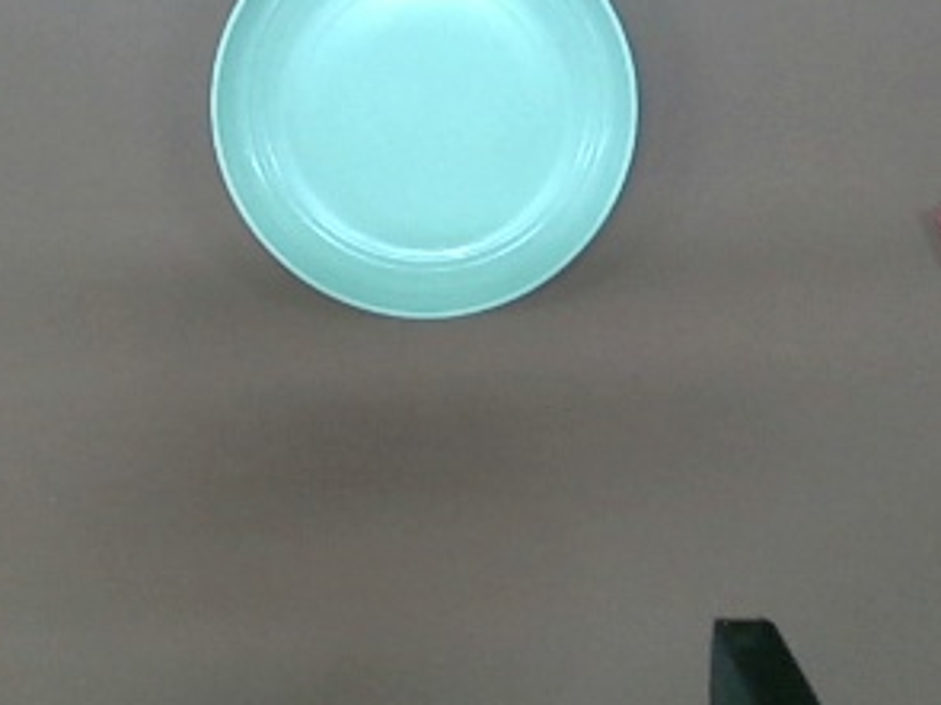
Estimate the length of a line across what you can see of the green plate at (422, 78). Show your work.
Actual span: about 19.7 cm
Edge pixels: (212, 106), (636, 106)
Apparent span = 636 - 212 = 424 px
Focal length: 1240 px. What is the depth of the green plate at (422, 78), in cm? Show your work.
Depth = focal length * actual span / apparent span = 1240 * 19.7 / 424 = 57.6 cm
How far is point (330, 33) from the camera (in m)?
0.588
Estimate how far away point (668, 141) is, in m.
0.600
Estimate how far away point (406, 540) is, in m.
0.635
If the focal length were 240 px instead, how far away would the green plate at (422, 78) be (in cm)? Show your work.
Depth = focal length * actual span / apparent span = 240 * 19.7 / 424 = 11.2 cm
